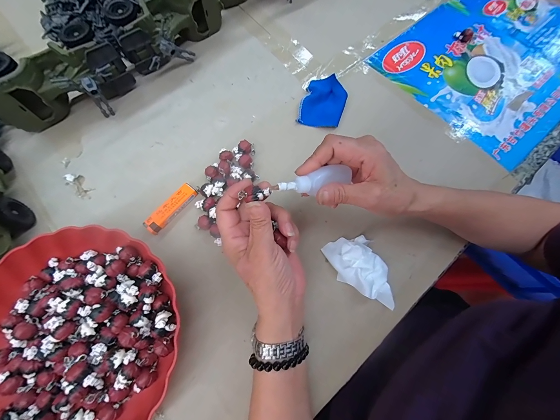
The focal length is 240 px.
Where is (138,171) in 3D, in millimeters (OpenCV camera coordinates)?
(-217, -60, 373)

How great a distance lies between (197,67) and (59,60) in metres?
0.20

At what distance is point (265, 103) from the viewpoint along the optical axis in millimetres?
413

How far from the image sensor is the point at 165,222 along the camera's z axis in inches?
13.02

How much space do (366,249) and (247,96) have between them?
12.26 inches

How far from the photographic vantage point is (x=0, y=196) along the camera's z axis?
32.3 centimetres

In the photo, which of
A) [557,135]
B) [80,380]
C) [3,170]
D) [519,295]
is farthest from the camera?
[519,295]

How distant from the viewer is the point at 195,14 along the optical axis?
0.41 meters

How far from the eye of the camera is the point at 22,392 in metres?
0.27

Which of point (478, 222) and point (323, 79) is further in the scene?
point (323, 79)

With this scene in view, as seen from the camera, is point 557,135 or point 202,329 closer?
point 202,329

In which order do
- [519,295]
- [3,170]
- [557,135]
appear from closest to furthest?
[3,170], [557,135], [519,295]

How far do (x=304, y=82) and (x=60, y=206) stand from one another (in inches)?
16.67

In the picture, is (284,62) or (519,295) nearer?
(284,62)

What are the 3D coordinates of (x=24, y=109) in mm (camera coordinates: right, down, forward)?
(-372, -146, 353)

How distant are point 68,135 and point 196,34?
276 millimetres

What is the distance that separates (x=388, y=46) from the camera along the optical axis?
443 mm

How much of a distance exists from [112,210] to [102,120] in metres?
0.16

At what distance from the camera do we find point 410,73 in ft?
1.38

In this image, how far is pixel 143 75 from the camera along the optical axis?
0.42 m

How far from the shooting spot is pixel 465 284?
744 mm

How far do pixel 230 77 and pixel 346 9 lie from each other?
13.15 inches

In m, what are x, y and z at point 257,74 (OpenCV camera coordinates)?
(-0.040, -0.238, 0.428)
